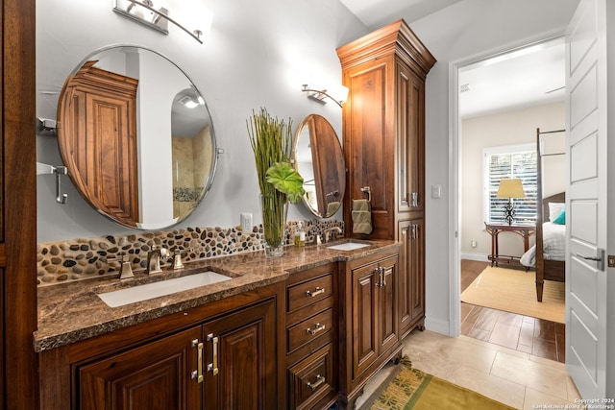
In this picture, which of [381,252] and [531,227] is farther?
[531,227]

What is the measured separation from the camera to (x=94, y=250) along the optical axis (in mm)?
1152

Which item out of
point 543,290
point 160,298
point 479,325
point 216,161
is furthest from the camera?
point 543,290

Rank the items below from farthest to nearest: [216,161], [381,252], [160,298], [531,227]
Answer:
[531,227], [381,252], [216,161], [160,298]

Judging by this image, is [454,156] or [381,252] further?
[454,156]

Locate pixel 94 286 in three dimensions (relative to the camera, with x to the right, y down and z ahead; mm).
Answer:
(-758, 291, 1027)

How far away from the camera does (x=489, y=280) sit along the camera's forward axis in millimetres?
4156

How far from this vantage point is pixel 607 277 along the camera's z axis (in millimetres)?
1436

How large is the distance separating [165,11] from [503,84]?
437cm

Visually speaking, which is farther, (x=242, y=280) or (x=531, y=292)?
(x=531, y=292)

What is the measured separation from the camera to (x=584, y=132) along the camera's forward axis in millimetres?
1686

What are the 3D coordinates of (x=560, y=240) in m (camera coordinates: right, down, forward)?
(2.95, 0.41, 3.37)

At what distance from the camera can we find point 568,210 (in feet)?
6.38

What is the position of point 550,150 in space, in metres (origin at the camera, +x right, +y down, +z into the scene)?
(4.10, -0.92, 4.87)

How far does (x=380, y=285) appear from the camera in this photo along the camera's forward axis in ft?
6.01

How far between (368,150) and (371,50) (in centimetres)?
79

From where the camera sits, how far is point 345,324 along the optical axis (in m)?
1.56

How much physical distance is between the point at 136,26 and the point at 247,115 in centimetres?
66

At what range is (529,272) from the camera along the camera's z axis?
15.1 ft

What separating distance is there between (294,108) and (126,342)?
174 cm

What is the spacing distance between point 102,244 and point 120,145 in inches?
16.6

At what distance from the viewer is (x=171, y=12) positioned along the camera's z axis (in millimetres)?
1370

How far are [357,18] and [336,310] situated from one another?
2.62 meters
